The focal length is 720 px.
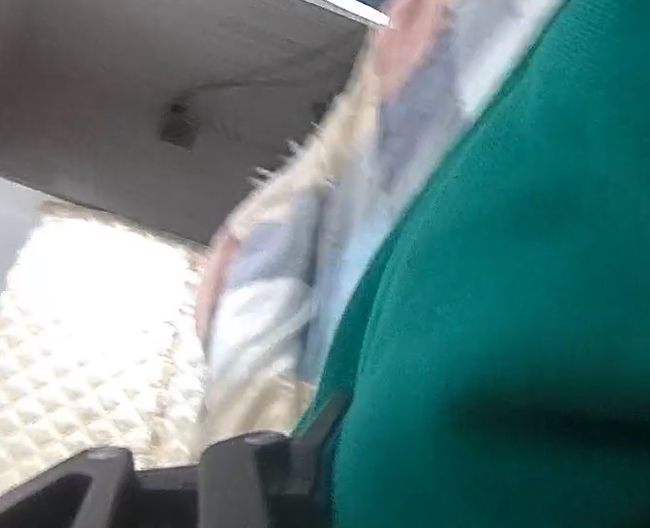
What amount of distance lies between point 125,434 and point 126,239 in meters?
0.46

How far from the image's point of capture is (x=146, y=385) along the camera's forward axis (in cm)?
132.5

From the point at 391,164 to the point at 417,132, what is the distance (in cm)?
6.6

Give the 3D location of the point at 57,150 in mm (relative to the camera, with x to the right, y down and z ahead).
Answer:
(-656, -266, 1648)

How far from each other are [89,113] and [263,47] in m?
0.48

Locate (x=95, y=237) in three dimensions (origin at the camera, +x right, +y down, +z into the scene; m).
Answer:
(-0.504, -0.055, 1.516)

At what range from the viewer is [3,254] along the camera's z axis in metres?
1.47

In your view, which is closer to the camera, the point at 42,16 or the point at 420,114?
the point at 420,114

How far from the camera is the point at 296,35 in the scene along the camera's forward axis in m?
1.69

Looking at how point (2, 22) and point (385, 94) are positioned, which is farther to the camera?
point (2, 22)

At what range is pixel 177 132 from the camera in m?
1.82

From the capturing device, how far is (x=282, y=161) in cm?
188.9

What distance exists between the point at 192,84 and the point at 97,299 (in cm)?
65.4

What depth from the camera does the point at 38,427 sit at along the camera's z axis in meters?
1.21

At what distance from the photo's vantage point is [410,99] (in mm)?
864

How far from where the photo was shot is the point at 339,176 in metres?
1.08

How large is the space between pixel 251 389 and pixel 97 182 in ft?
3.08

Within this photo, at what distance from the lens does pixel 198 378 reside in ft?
4.49

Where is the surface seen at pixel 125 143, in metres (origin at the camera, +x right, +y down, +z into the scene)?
(-0.510, -0.296, 1.751)

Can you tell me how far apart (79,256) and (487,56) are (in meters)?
1.07
